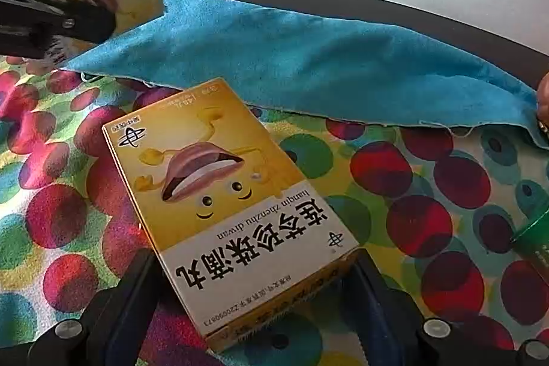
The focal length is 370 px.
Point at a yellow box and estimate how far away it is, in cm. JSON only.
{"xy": [244, 237], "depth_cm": 10.1}
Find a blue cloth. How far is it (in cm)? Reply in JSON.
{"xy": [327, 67], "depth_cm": 18.5}
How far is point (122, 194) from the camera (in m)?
0.145
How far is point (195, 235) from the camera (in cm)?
10.1
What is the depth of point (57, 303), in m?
0.114
